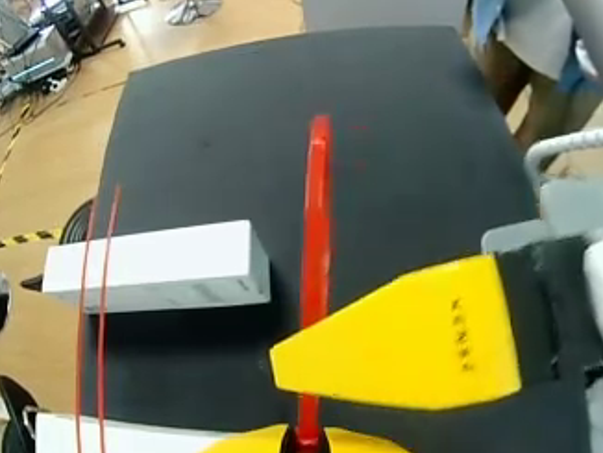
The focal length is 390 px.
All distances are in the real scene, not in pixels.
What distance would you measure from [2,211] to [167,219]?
5.985 feet

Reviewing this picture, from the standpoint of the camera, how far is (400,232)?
0.507 m

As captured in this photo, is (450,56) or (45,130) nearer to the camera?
(450,56)

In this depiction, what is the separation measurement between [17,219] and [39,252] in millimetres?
321

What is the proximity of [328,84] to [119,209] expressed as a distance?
1.329 ft

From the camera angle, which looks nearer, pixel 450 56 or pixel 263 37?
pixel 450 56

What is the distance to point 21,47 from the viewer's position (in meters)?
1.866

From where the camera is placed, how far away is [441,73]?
2.089ft

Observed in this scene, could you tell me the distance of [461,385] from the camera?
7.5 cm

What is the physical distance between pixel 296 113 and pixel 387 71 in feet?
0.610

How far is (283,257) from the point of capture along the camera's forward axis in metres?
0.510

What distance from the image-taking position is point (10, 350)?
52.55 inches

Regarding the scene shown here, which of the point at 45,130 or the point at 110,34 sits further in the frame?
the point at 110,34

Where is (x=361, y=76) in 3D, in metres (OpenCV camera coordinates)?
(0.103, -0.264, 0.646)

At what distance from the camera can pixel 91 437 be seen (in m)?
0.324

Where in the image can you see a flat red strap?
(319, 230)

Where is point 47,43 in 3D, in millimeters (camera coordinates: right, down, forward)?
(-1589, -1188, 1886)

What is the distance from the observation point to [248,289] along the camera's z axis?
434 millimetres
